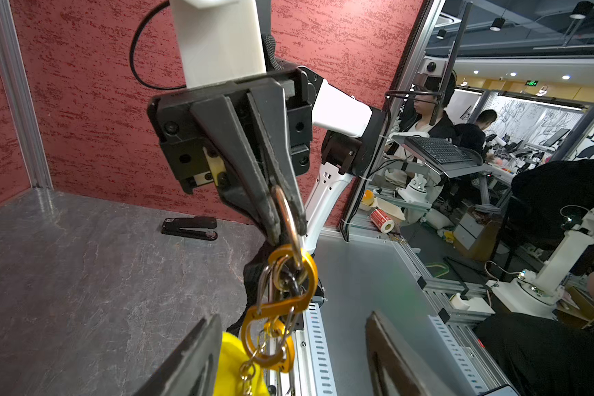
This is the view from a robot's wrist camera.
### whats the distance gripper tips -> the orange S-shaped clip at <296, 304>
The gap from the gripper tips to the orange S-shaped clip at <296, 304> is around 0.007 metres.

